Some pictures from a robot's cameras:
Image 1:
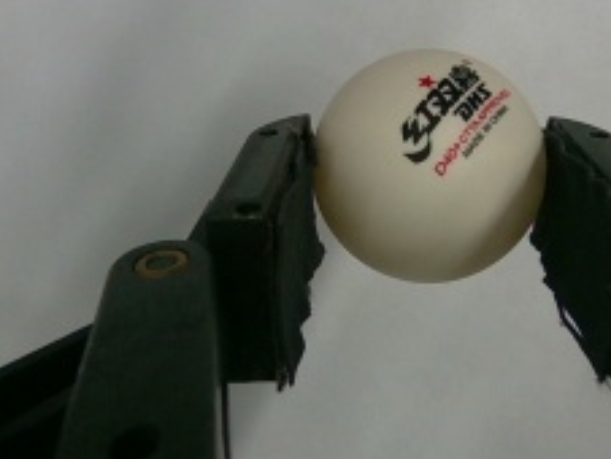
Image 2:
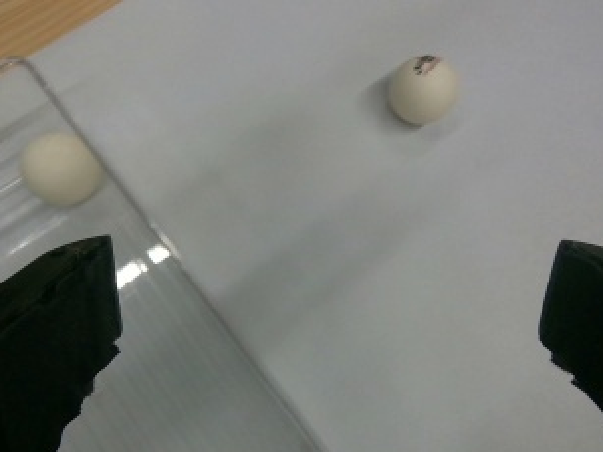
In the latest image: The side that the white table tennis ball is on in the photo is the right.
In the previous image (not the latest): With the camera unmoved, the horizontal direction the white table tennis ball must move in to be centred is left.
